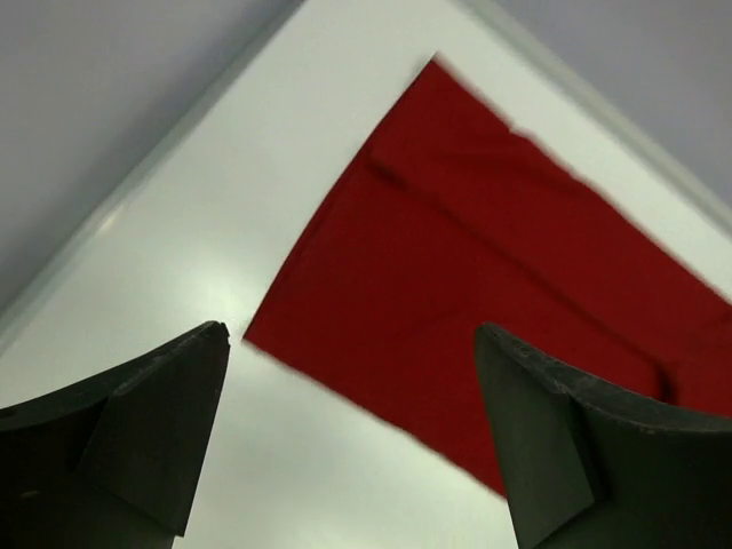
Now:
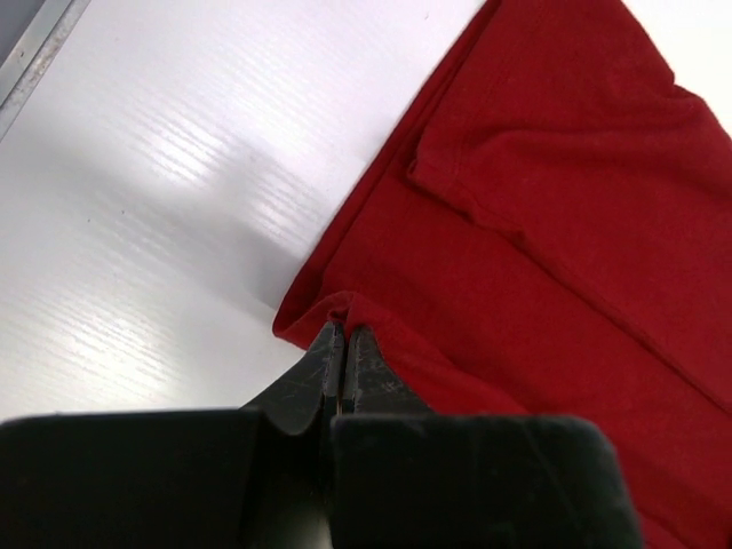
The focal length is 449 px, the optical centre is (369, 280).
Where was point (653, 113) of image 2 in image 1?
[504, 140]
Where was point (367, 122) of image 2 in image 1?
[346, 139]
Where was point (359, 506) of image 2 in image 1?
on the gripper
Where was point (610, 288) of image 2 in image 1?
[496, 233]
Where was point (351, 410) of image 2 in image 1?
on the gripper
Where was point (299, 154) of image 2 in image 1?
[311, 151]
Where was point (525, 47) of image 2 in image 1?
[427, 107]
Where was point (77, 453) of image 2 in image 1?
on the gripper
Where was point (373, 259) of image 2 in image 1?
[350, 204]
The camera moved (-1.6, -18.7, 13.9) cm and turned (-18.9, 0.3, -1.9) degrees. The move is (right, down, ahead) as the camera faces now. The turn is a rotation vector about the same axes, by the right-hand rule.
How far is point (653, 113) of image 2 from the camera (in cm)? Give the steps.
In image 1: (504, 140)
Lens distortion: small
Corrected for the turn = (504, 140) rotated by (18.9, -0.3, 1.9) degrees = (534, -42)
Shift in y = -42 - 113 = -155 px
Pixels from centre = -42 - 280 = -322 px
Depth = (focal length * move down - pixels from centre * move ahead) / shift = (449 * (-18.7) - (-322) * 13.9) / (-155) = (-8396.3 - (-4475.8)) / (-155) = -3920.5 / (-155) = 25.3 cm
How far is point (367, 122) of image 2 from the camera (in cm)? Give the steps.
In image 1: (346, 139)
Lens distortion: small
Corrected for the turn = (346, 139) rotated by (18.9, -0.3, 1.9) degrees = (347, -51)
Shift in y = -51 - 122 = -173 px
Pixels from centre = -51 - 280 = -331 px
Depth = (focal length * move down - pixels from centre * move ahead) / shift = (449 * (-18.7) - (-331) * 13.9) / (-173) = (-8396.3 - (-4600.9)) / (-173) = -3795.4 / (-173) = 21.9 cm
